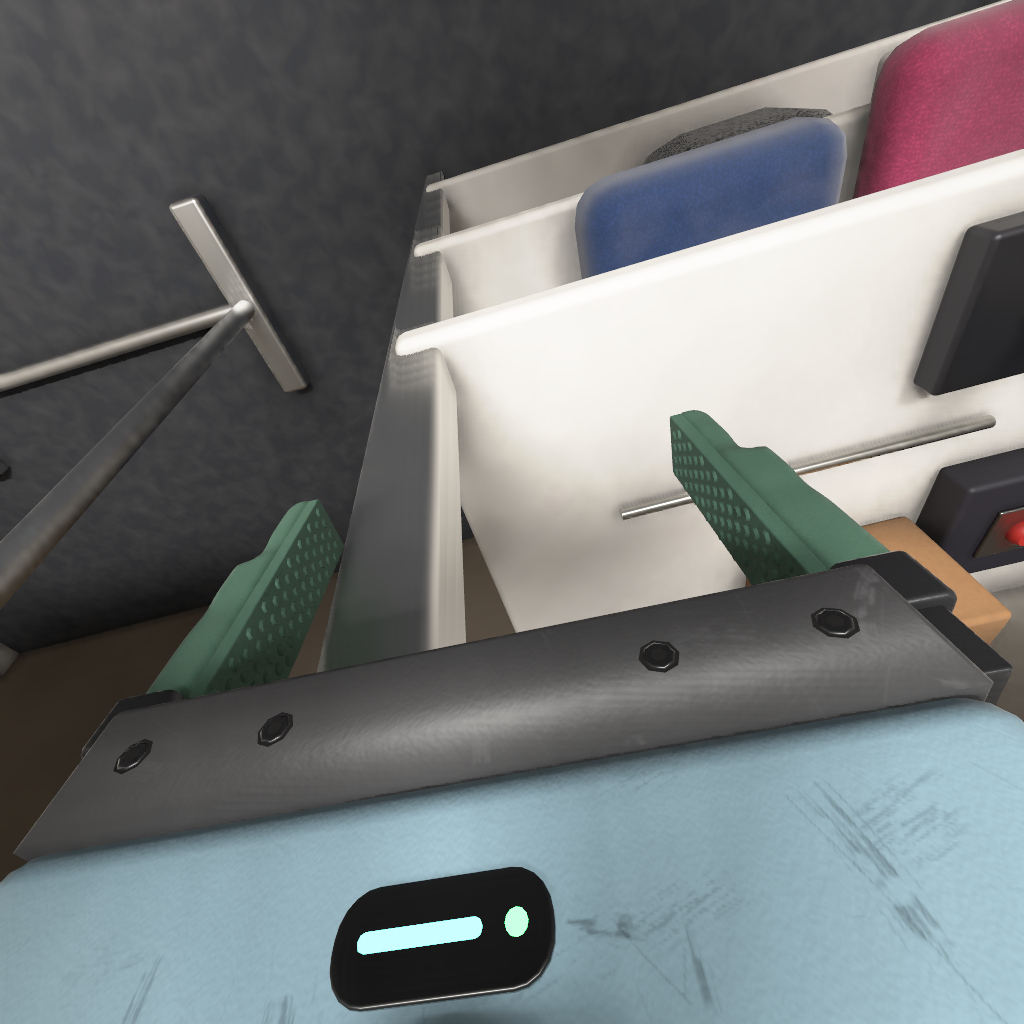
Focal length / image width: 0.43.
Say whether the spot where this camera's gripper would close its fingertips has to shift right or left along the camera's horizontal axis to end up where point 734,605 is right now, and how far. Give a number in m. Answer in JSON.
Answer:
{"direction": "right", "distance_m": 0.034}

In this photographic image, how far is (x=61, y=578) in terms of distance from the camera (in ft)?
4.95

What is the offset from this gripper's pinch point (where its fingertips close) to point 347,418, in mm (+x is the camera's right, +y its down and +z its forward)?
(-426, -237, 1098)

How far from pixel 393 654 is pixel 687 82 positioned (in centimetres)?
117.3

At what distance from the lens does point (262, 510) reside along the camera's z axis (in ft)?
4.65

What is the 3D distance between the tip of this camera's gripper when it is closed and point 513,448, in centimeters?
18.5

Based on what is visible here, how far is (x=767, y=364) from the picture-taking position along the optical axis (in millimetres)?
311

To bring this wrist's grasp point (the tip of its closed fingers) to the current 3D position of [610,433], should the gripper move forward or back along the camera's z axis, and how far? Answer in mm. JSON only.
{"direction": "forward", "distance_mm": 181}

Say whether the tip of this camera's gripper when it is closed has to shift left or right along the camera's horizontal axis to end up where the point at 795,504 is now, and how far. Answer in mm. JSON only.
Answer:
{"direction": "right", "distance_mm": 61}

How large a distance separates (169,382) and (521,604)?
0.65 metres

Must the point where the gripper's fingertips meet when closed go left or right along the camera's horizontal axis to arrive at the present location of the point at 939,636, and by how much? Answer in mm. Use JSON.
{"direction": "right", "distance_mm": 52}

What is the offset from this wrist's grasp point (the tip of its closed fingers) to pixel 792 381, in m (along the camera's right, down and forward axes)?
(0.194, -0.079, 0.169)

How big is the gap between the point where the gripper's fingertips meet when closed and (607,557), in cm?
28.5

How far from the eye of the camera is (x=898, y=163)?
399mm

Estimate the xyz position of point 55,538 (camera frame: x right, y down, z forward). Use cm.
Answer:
(-47.1, 2.7, 49.2)

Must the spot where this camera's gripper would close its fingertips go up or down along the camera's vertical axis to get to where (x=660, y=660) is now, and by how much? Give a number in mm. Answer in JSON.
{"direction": "down", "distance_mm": 26}

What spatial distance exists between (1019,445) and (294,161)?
1.14 meters

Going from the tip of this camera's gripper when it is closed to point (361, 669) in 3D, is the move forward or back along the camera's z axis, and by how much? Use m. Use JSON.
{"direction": "back", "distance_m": 0.084}

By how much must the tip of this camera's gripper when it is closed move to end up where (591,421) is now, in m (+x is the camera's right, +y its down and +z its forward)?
(0.059, -0.053, 0.173)

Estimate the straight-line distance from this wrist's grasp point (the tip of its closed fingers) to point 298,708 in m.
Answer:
0.10
